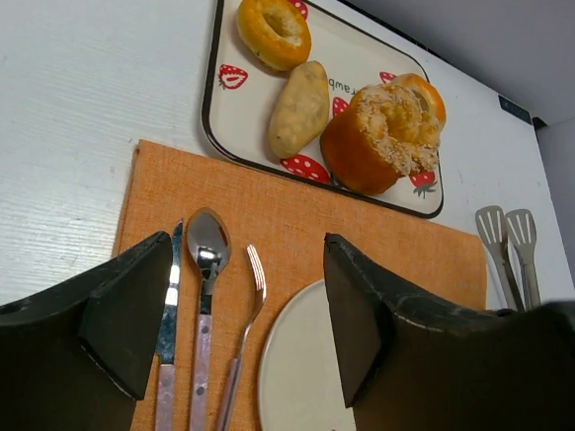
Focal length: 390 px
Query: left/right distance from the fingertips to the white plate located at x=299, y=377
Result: right by 1.6 inches
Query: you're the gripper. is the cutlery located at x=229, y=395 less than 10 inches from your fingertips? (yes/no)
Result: yes
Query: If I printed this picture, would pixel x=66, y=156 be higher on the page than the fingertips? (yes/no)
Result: yes
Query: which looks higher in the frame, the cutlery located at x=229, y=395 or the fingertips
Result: the fingertips
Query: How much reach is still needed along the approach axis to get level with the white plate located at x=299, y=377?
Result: 0.6 inches
